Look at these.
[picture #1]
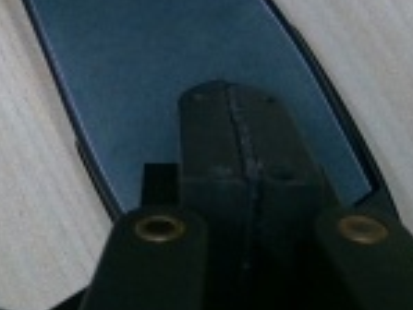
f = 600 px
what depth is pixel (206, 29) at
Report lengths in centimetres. 11.5cm
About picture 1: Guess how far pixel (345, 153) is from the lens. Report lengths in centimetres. 9.9cm
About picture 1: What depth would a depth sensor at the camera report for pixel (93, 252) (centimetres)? 12.8cm
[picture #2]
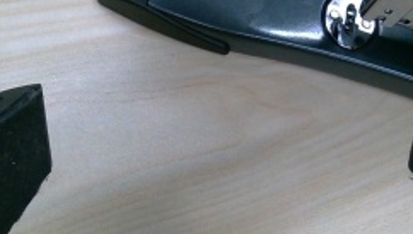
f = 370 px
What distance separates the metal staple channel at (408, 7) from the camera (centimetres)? 12.8cm
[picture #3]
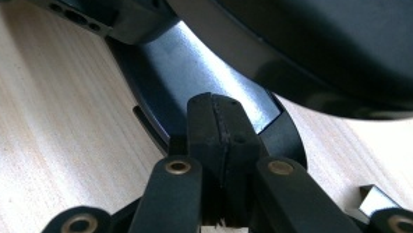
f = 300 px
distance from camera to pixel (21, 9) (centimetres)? 13.5cm
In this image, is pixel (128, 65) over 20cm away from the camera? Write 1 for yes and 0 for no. 0
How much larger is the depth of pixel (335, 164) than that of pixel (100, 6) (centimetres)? 4.1cm
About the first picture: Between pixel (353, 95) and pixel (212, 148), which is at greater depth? pixel (353, 95)
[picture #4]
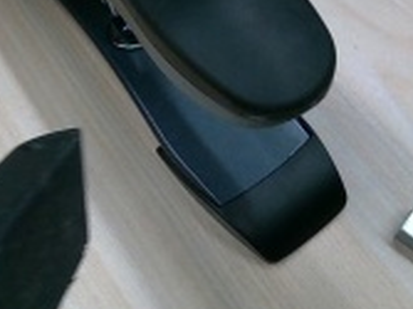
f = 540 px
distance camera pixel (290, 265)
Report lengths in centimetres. 19.4cm
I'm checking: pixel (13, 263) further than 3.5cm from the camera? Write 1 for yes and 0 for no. 1
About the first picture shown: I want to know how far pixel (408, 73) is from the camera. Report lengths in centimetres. 12.8cm
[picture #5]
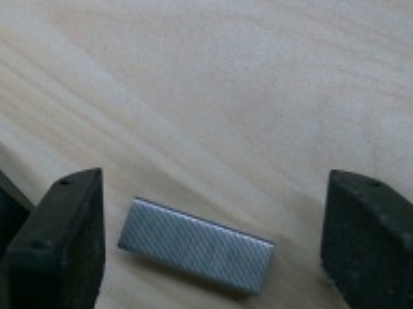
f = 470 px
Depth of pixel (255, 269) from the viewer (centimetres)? 10.3cm
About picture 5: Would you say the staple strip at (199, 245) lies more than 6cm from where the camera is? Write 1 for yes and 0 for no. 1
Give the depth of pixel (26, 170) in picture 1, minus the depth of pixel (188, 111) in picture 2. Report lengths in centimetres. -2.1cm
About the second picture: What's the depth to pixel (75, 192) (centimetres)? 13.8cm
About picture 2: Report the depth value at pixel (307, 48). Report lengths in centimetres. 15.1cm
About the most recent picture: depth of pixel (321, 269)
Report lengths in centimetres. 11.2cm
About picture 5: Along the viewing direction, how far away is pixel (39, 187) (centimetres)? 12.0cm
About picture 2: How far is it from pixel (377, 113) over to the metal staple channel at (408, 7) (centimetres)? 4.9cm
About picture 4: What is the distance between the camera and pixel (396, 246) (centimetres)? 19.2cm
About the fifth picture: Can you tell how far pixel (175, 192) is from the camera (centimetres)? 11.8cm
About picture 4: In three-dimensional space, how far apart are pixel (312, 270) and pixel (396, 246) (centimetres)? 3.2cm
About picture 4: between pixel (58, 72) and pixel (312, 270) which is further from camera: pixel (58, 72)
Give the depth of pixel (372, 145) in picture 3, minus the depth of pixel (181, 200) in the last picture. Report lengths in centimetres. 2.1cm
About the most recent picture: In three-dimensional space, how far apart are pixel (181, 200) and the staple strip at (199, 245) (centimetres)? 1.6cm
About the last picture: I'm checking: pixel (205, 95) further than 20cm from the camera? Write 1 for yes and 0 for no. 0
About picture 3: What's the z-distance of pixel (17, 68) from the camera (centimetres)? 12.6cm
